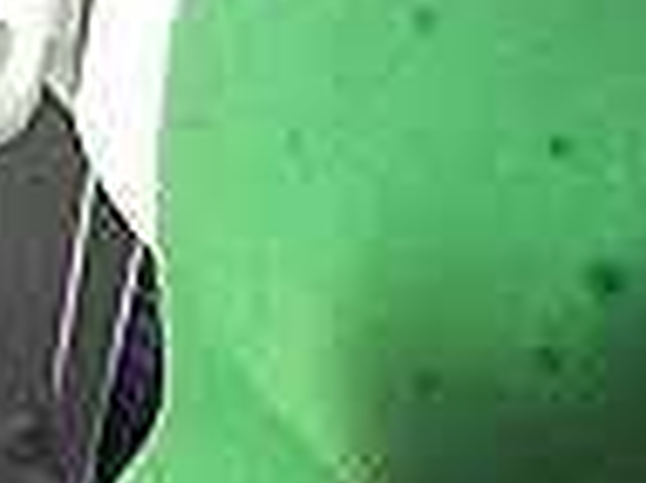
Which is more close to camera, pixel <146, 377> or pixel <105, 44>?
Going with pixel <105, 44>.
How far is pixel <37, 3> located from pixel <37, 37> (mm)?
Looks like 12 mm.
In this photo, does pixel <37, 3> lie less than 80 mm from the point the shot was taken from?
Nope.
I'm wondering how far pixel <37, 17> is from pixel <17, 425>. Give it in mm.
Around 710 mm.
